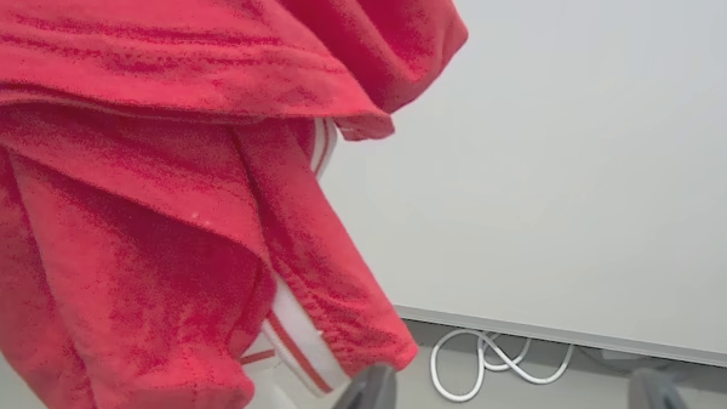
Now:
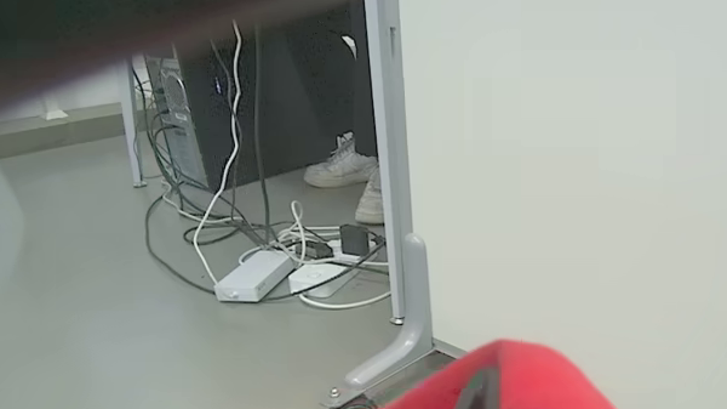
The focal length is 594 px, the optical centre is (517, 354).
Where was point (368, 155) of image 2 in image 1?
hidden
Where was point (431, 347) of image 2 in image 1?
hidden
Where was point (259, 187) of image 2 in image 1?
out of view
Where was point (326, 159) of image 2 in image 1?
hidden
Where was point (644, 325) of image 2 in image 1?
[370, 209]
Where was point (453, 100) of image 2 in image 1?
hidden
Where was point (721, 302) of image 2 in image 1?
[426, 172]
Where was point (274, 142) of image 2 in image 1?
out of view
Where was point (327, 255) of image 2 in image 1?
hidden
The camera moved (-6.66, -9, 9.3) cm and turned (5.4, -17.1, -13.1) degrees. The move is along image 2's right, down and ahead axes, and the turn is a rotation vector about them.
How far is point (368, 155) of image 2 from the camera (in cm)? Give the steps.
Match in image 1: hidden, so can't triangulate
Estimated depth ≈ 194.8 cm
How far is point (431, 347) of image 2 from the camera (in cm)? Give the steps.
Match in image 1: hidden, so can't triangulate
Estimated depth ≈ 94.5 cm
